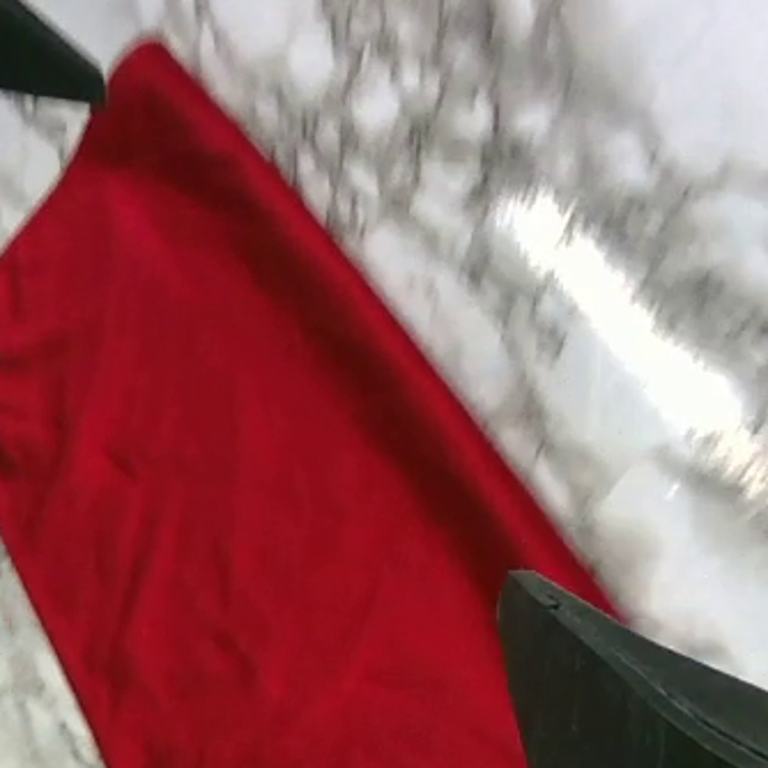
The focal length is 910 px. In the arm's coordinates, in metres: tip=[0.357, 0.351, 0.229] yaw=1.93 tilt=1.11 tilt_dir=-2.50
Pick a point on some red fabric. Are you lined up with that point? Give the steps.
Red fabric: pixel (265, 530)
Spot straight below the gripper: (540, 605)
Gap right in the picture ~ -0.115 m
Gap up in the picture ~ 0.035 m
Picture right, in the arm's axes = (cos(yaw), sin(yaw)) = (cos(1.93), sin(1.93)) = (-0.352, 0.936)
Picture up, in the arm's axes = (-sin(yaw), cos(yaw)) = (-0.936, -0.352)
Move = gap right * picture right + gap up * picture up = -0.115 * (-0.352, 0.936) + 0.035 * (-0.936, -0.352) = (0.008, -0.120) m
Goal = tip + move = (0.357, 0.351) + (0.008, -0.120) = (0.365, 0.231) m
Distance to move = sqrt(0.008**2 + (-0.120)**2) = 0.120 m
Lined up (within 0.02 m)? 0.120 >= 0.02, so no
